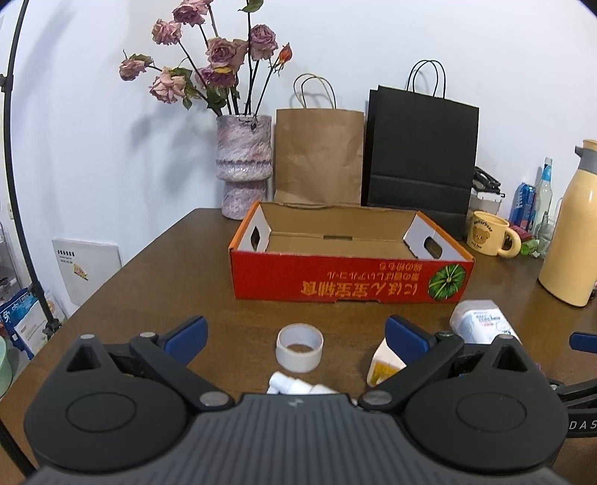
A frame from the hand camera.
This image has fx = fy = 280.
Question: What depth would a depth sensor at the camera report for the spot at pixel (394, 235)? Reply in plain English.
Answer: Measured from the camera, the spot at pixel (394, 235) is 555 millimeters away.

Question: what is distance of the spot at pixel (387, 415) to the camera
Reply in plain English.
Answer: Relative to the camera, the spot at pixel (387, 415) sits at a depth of 53 millimeters.

Question: Is the spot at pixel (396, 462) more than 80 millimeters from where the picture was taken?
Answer: no

Question: Of the spot at pixel (323, 268) and the spot at pixel (209, 344), is the latter farther from the camera?
Answer: no

Question: Along the viewing direction, how far away is the spot at pixel (227, 187)? Reply in plain English.
Answer: From where the picture was taken, the spot at pixel (227, 187) is about 619 millimeters away.

Question: How far is the spot at pixel (178, 199) from where the picture was taken? Reply in plain English.
Answer: Along the camera's viewing axis, the spot at pixel (178, 199) is 748 millimeters out.

Question: How far are the spot at pixel (396, 462) and the spot at pixel (227, 187) from each other? Reply in plain English.
Answer: The segment joining the spot at pixel (396, 462) and the spot at pixel (227, 187) has a length of 635 millimeters.

Question: Tell me how far it is between the spot at pixel (387, 415) and the spot at pixel (323, 268). Reply in plain English.
Answer: The estimated distance from the spot at pixel (323, 268) to the spot at pixel (387, 415) is 278 millimeters.

